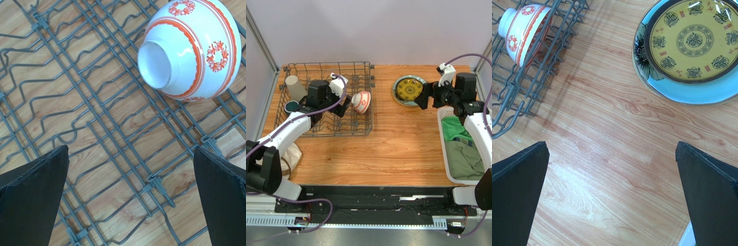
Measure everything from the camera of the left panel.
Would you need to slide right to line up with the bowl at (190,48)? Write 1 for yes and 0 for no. 1
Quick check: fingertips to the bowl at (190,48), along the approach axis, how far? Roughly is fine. Around 10 cm
